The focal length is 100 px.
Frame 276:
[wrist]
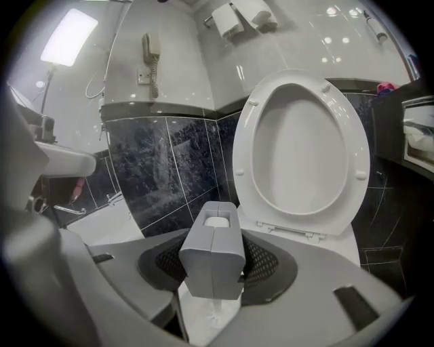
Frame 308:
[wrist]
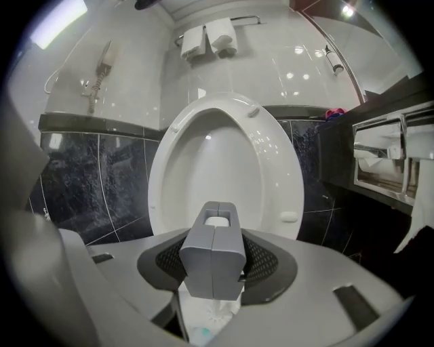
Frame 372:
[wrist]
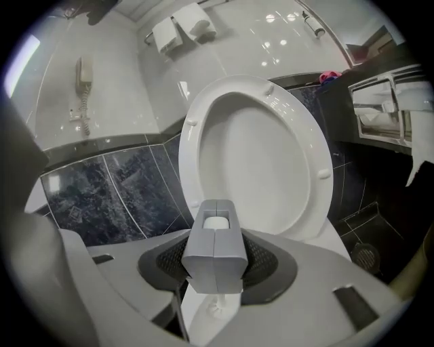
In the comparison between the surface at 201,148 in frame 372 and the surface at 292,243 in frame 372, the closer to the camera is the surface at 292,243 in frame 372.
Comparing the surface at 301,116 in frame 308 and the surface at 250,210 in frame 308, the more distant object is the surface at 301,116 in frame 308.
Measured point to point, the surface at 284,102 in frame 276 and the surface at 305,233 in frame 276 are 346 mm apart.
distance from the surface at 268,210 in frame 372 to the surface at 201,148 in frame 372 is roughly 212 mm
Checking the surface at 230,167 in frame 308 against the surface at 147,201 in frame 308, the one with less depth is the surface at 230,167 in frame 308.
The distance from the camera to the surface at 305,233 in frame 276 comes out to 186 mm.
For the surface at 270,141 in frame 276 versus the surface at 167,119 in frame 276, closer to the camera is the surface at 270,141 in frame 276.
